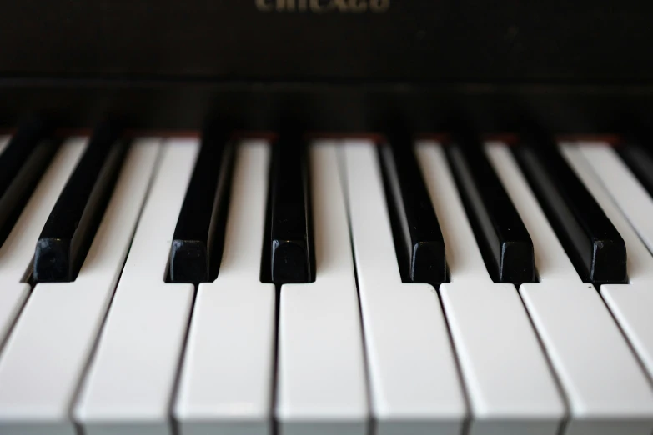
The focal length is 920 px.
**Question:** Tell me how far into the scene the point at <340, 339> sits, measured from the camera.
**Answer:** approximately 9.9 in

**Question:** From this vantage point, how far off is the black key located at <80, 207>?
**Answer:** approximately 11.2 in

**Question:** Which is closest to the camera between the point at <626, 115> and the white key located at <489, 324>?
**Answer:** the white key located at <489, 324>

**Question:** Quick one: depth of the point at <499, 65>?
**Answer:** approximately 12.9 in

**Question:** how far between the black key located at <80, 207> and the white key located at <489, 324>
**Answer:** approximately 5.1 in

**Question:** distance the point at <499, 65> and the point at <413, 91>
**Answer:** approximately 1.3 in

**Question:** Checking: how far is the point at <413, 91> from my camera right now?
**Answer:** approximately 13.0 in

